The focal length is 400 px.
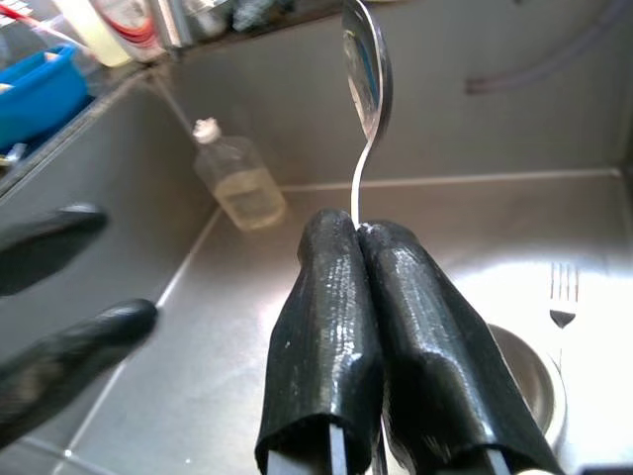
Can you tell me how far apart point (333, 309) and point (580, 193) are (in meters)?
0.451

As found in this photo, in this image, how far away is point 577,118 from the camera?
382 millimetres

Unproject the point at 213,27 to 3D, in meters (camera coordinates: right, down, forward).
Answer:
(-0.117, -0.235, 0.441)

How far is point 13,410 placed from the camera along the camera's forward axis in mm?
126

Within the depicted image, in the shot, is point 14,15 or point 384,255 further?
point 14,15

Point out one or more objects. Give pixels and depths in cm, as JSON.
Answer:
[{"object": "spoon", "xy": [368, 68], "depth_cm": 11.9}, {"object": "fork", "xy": [562, 292], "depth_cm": 35.3}]

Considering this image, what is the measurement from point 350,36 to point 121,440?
0.447 meters

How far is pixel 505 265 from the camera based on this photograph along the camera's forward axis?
392 mm

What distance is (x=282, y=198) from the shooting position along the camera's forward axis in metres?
0.554

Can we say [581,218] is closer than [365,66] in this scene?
No

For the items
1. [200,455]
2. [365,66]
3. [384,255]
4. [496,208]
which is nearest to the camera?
[384,255]

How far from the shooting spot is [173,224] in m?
0.538

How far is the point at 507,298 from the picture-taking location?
369 millimetres

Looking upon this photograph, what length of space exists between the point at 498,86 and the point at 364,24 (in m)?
0.322

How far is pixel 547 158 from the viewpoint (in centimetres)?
42.7

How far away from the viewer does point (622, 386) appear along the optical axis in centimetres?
29.1

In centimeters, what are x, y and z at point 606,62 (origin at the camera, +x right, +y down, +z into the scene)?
(25.0, -14.9, 33.7)

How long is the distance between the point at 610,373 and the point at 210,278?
434mm
